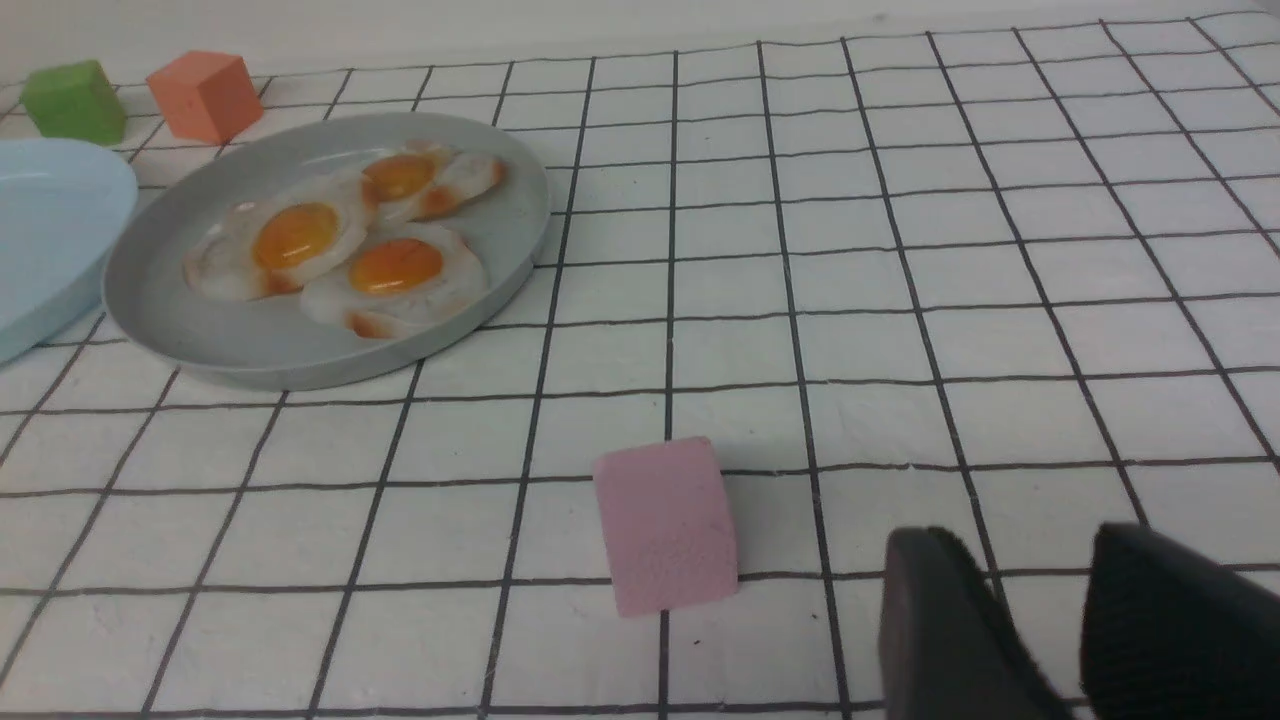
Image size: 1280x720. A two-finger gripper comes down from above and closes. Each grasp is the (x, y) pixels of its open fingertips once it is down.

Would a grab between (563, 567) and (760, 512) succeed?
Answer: Yes

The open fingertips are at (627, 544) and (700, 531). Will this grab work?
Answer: No

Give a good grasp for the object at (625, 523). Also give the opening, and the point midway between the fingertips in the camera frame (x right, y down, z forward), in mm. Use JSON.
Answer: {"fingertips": [[569, 563], [761, 528]], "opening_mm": 57, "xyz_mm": [2, 50, 266]}

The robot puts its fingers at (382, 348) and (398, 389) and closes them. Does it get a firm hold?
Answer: Yes

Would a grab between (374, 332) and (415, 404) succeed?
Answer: Yes

